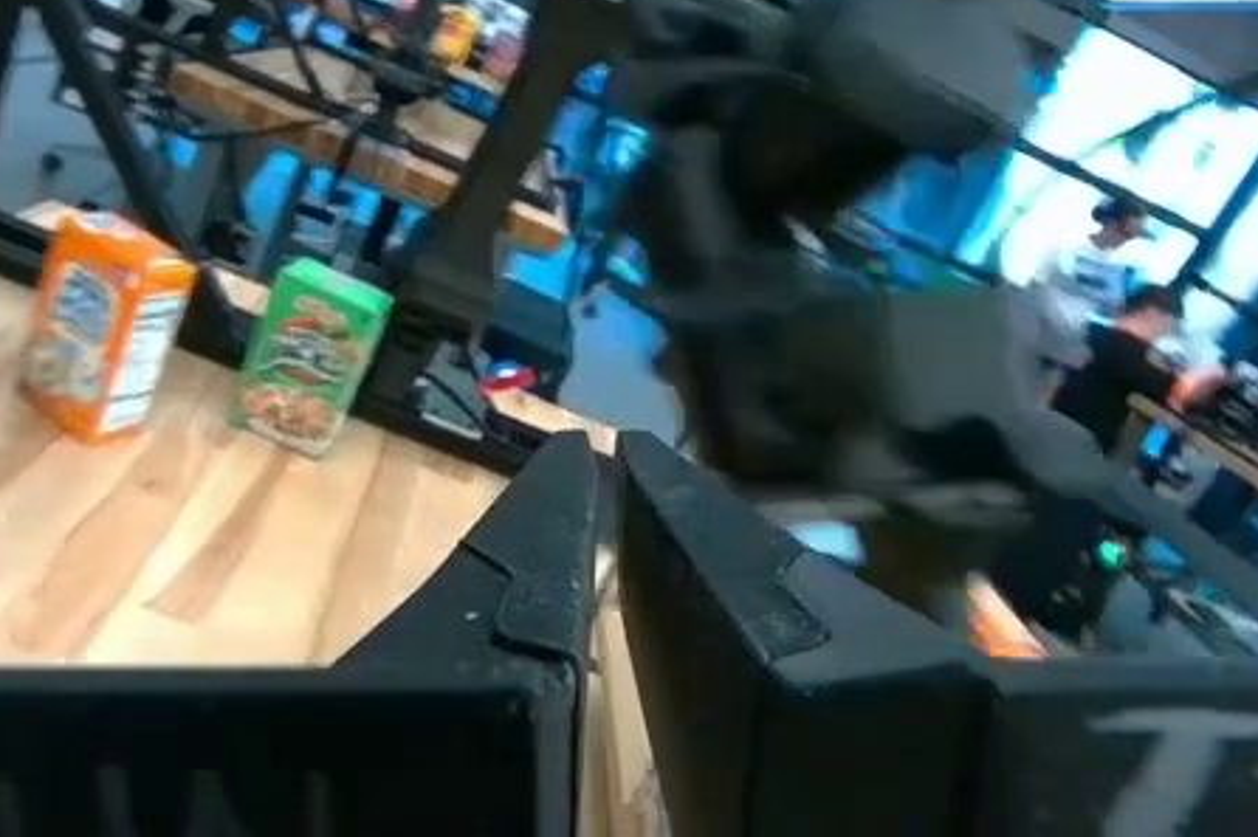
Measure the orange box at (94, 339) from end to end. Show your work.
Real size: about 13.2 cm
Edges: (63, 427), (136, 225)
Size in the image = sqrt((136 - 63)^2 + (427 - 225)^2) = 215 px
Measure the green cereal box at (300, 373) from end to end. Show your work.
Real size: about 12.6 cm
Edges: (274, 437), (342, 273)
Size in the image = sqrt((342 - 274)^2 + (437 - 273)^2) = 178 px
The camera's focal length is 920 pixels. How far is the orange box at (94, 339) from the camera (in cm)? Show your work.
Depth = focal length * real size / size in the image = 920 * 13.2 / 215 = 56.5 cm
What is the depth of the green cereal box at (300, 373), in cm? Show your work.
Depth = focal length * real size / size in the image = 920 * 12.6 / 178 = 65.1 cm
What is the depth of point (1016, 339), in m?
0.235
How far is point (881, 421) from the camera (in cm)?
24.3
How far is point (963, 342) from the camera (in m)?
0.233
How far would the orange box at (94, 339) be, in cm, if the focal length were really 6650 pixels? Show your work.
Depth = focal length * real size / size in the image = 6650 * 13.2 / 215 = 408.3 cm
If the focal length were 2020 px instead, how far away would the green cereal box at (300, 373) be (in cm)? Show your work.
Depth = focal length * real size / size in the image = 2020 * 12.6 / 178 = 143.0 cm
